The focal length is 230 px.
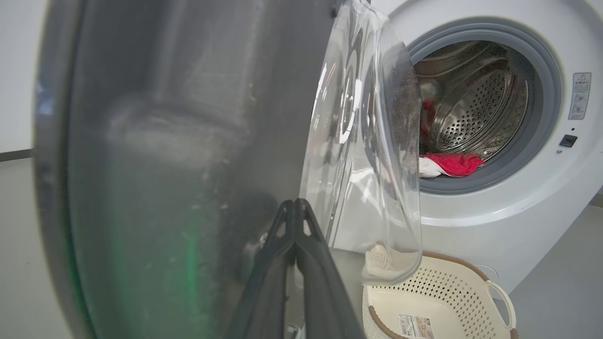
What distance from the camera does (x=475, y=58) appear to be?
23.41 inches

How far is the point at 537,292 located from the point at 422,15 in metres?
0.809

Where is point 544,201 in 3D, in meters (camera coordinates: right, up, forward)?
(0.472, -0.076, 0.424)

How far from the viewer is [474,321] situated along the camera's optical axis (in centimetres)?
48.8

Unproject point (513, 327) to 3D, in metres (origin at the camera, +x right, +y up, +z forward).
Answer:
(0.388, -0.299, 0.391)

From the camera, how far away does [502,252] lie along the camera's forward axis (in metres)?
0.497

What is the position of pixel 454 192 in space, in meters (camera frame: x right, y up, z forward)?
(0.330, -0.064, 0.486)

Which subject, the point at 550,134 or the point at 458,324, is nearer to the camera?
the point at 550,134

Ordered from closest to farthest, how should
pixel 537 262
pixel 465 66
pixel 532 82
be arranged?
pixel 532 82 → pixel 537 262 → pixel 465 66

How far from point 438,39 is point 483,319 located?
56.8 cm

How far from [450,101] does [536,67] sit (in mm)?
340

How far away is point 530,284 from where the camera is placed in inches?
24.78

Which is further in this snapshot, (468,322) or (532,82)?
(468,322)

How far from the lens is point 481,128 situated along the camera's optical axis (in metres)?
0.691

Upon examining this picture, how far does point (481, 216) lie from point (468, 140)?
0.326 m

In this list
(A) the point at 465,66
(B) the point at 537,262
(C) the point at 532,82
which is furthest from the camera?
(A) the point at 465,66

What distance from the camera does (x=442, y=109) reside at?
2.292 feet

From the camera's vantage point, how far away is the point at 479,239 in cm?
49.9

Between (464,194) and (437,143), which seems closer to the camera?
(464,194)

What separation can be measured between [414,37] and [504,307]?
0.567m

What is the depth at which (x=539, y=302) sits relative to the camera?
0.585m

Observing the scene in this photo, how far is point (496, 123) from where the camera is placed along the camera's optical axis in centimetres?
66.6

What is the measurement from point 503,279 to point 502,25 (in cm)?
55.4
